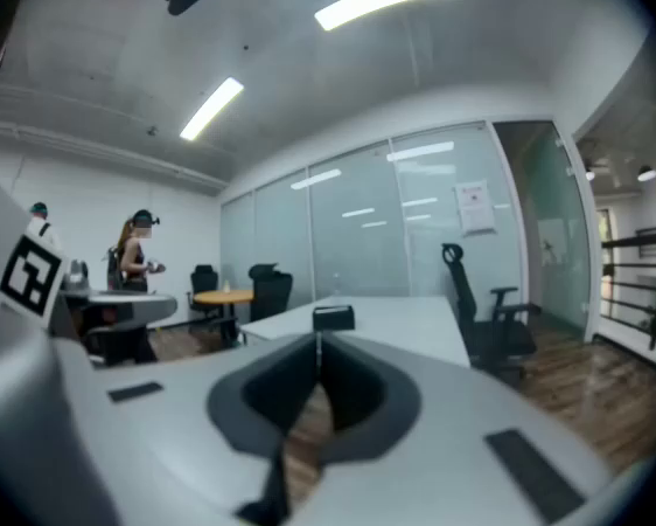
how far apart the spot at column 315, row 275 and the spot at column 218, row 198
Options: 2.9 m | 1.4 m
2.9 m
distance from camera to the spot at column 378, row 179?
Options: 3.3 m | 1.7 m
1.7 m
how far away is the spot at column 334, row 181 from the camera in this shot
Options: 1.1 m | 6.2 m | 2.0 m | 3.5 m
2.0 m
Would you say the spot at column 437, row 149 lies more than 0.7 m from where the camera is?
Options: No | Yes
Yes
